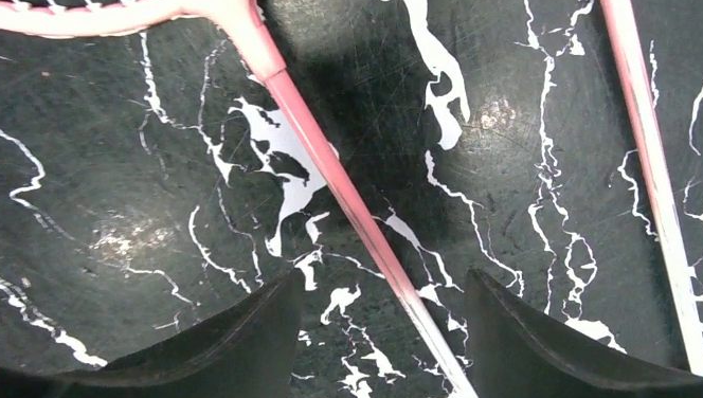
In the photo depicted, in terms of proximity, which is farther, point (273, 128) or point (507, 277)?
point (507, 277)

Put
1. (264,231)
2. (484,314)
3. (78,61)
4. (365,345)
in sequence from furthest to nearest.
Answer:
(365,345) → (264,231) → (78,61) → (484,314)

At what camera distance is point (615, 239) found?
0.541ft

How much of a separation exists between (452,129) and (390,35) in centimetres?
3.6

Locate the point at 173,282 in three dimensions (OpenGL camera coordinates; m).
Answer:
(-0.068, -0.032, -0.180)

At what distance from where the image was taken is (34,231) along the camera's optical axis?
0.563 ft

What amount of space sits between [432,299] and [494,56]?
0.094m

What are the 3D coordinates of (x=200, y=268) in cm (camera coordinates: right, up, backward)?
(-5.7, -2.6, -17.7)

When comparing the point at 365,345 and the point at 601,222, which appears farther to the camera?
the point at 365,345

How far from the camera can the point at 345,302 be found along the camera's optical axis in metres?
0.182

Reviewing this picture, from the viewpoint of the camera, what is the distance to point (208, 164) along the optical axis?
0.516 feet

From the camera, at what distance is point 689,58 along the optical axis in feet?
0.443

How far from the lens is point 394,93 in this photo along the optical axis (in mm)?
144

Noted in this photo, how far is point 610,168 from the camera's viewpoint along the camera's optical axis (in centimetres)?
15.2

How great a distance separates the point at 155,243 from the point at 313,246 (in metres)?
0.058

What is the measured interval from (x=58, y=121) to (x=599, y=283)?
7.94 inches

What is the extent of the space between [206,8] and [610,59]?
0.392 ft

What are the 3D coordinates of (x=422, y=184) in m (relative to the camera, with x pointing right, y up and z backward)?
(0.025, 0.005, -0.158)

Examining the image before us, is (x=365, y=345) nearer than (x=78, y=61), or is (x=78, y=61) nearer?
(x=78, y=61)

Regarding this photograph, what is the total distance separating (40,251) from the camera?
175 millimetres

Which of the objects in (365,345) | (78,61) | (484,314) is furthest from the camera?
(365,345)

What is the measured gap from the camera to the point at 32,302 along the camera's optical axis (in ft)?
0.612

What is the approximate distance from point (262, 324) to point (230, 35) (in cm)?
8.3
